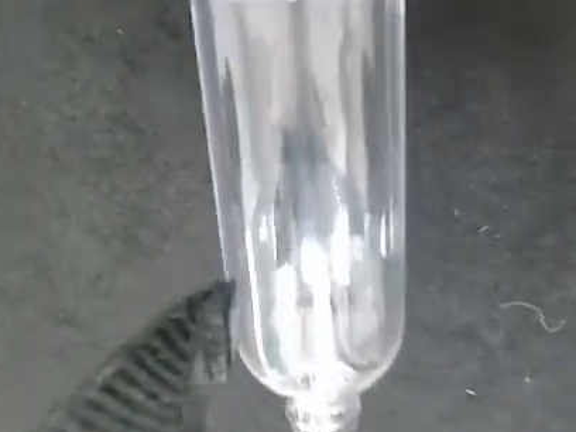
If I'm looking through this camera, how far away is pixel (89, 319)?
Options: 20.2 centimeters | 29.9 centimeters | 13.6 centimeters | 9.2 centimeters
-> 20.2 centimeters
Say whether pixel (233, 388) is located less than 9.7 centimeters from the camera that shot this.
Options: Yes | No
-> No
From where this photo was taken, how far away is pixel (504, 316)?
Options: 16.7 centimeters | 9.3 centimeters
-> 16.7 centimeters
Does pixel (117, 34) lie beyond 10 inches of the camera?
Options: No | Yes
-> No
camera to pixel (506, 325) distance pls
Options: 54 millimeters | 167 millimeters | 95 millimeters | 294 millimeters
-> 167 millimeters
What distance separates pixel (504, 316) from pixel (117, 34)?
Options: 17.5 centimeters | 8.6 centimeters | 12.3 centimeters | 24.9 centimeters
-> 12.3 centimeters
